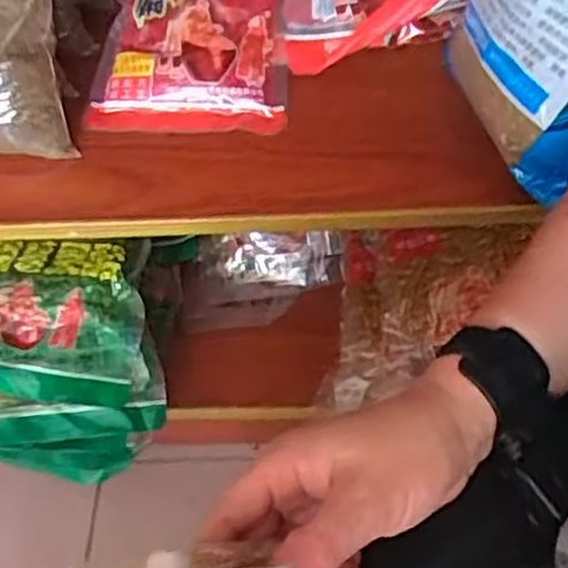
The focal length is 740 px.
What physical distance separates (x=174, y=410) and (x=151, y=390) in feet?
0.321

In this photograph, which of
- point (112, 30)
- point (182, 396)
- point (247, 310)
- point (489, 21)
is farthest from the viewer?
point (247, 310)

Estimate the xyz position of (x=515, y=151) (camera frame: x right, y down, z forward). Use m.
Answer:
(0.161, -0.092, 0.514)

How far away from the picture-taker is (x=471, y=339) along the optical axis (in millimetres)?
376

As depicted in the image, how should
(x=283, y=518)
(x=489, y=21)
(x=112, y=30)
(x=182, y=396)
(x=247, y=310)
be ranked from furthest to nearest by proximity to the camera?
1. (x=247, y=310)
2. (x=182, y=396)
3. (x=112, y=30)
4. (x=489, y=21)
5. (x=283, y=518)

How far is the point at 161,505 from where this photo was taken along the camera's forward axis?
0.822 metres

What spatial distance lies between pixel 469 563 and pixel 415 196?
0.921 ft

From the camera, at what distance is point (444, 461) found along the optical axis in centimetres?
34.0

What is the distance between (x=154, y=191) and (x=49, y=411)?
0.251m

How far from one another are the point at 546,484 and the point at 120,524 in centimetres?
56.6

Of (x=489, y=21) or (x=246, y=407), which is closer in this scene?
(x=489, y=21)

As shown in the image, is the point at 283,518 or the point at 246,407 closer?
the point at 283,518

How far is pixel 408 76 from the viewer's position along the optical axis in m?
0.611

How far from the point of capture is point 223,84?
605mm

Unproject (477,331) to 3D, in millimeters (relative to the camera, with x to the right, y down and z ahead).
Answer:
(97, 23, 378)

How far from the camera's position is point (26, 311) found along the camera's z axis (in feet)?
2.174

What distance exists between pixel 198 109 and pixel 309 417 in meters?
0.353

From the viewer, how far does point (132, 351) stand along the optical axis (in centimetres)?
68.7

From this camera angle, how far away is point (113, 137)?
60.3cm

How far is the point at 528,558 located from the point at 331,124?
360 millimetres

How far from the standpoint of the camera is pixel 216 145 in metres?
0.594

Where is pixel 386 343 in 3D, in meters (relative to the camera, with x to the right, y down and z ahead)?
(0.093, 0.053, 0.686)

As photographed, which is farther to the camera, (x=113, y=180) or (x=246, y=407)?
(x=246, y=407)
